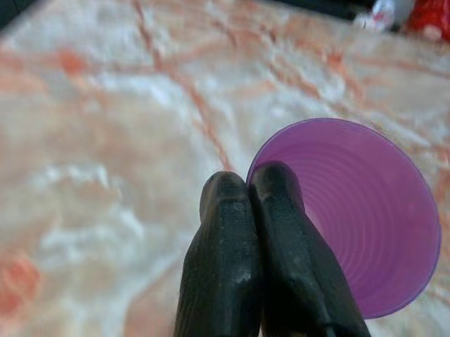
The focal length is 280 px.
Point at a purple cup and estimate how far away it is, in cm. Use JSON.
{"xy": [370, 205], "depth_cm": 13.1}
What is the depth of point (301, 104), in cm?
40.7
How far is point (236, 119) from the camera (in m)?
0.357
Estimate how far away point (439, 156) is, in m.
0.395
